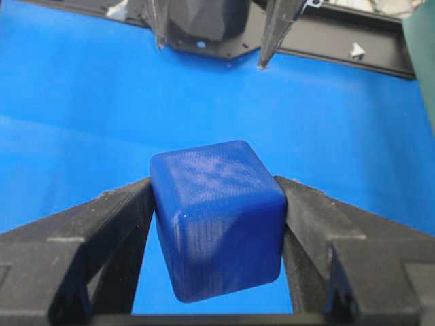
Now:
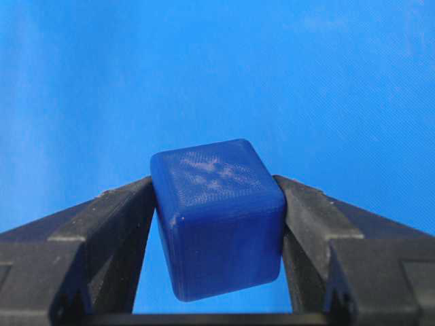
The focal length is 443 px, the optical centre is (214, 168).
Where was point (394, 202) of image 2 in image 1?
[248, 296]
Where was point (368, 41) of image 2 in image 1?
hidden
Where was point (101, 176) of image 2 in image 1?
hidden
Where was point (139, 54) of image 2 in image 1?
hidden
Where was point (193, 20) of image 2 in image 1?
hidden
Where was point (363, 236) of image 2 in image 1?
on the gripper
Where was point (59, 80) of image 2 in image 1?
hidden
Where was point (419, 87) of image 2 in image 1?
hidden
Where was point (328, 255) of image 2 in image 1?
on the gripper
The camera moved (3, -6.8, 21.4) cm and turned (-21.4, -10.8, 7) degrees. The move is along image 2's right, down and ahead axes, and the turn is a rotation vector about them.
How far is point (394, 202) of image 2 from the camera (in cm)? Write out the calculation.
In image 1: (248, 296)
Lens distortion: small
Corrected for the turn = (248, 296) rotated by (21.4, 10.8, -7) degrees = (338, 118)
Shift in y = 118 - 202 = -84 px
Pixels from centre = 118 - 168 = -50 px
Depth = (focal length × move down - pixels from centre × move ahead) / shift = (443 × (-6.8) - (-50) × 21.4) / (-84) = (-3012.4 - (-1070)) / (-84) = -1942.4 / (-84) = 23.1 cm
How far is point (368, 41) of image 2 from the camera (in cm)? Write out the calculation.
In image 1: hidden, so can't triangulate
Estimated depth ≈ 26.1 cm
